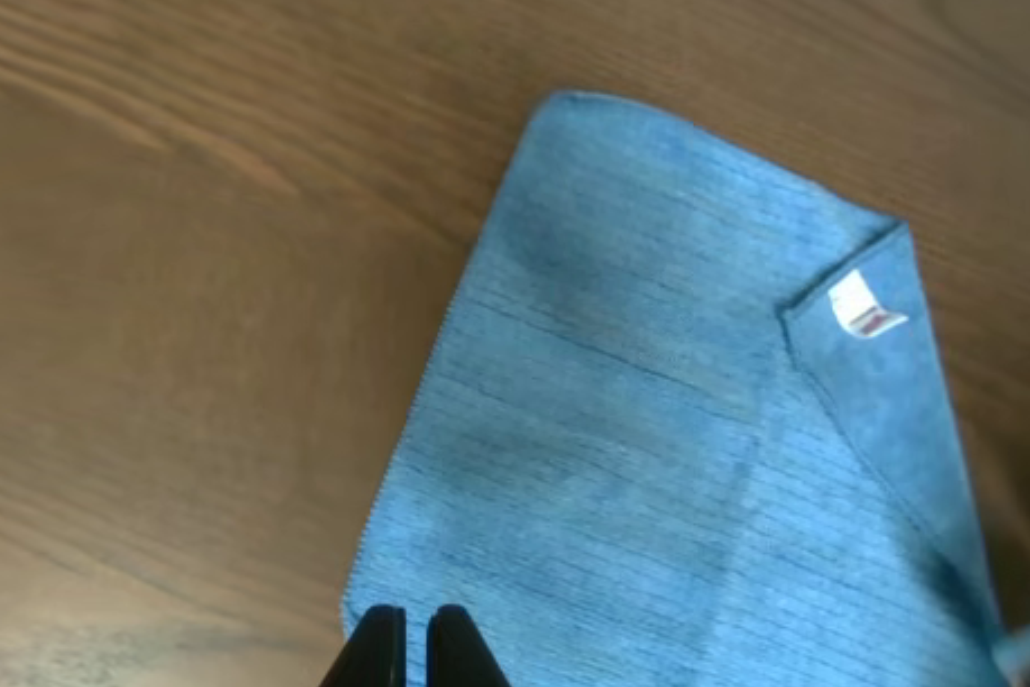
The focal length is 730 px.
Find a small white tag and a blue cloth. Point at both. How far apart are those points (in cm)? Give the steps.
Small white tag: pixel (862, 315), depth ≈ 35.6 cm
Blue cloth: pixel (678, 486), depth ≈ 32.8 cm
Offset across the image ≈ 12.9 cm
Depth offset = 35.6 - 32.8 = 2.8 cm
Straight-line distance = √(offset across the image² + depth offset²) = √(12.9² + 2.8²) = 13.2 cm
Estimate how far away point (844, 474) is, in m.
0.342
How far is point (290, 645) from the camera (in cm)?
29.1
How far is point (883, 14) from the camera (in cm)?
40.5
